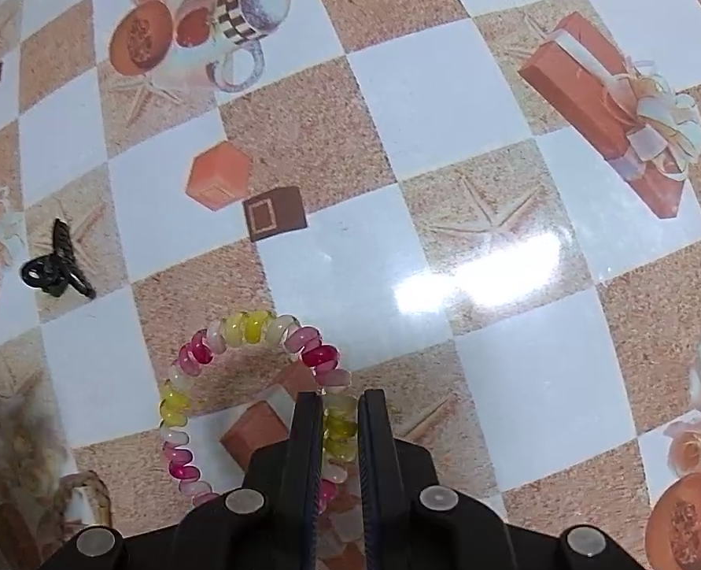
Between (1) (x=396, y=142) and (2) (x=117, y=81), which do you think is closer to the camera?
(1) (x=396, y=142)

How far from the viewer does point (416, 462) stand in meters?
0.094

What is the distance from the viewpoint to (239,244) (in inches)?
7.88

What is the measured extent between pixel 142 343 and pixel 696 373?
24.3cm

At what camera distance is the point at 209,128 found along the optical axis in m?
0.209

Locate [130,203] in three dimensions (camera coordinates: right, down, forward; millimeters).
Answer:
(-104, -39, 210)

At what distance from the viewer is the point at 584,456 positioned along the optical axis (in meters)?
0.170

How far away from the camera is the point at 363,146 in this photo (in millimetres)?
197

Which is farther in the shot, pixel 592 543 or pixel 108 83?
pixel 108 83

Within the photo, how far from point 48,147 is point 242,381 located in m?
0.172

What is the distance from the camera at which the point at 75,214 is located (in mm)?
215

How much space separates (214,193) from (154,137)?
0.047 m

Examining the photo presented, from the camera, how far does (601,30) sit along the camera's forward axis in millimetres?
184

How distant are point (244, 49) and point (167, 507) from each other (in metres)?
0.218

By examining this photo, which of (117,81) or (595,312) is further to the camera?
(117,81)

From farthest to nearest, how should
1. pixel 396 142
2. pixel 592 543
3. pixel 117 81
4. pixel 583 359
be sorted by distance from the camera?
pixel 117 81, pixel 396 142, pixel 583 359, pixel 592 543

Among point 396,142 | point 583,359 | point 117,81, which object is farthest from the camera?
point 117,81

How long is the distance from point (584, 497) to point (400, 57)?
8.00 inches

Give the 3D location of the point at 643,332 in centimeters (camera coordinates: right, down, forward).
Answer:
(12.0, 1.9, 17.1)

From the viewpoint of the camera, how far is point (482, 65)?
19.3cm

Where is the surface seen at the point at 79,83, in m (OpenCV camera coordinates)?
(-0.152, -0.114, 0.226)

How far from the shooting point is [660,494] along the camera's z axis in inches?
6.33

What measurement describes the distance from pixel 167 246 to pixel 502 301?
14.4 centimetres
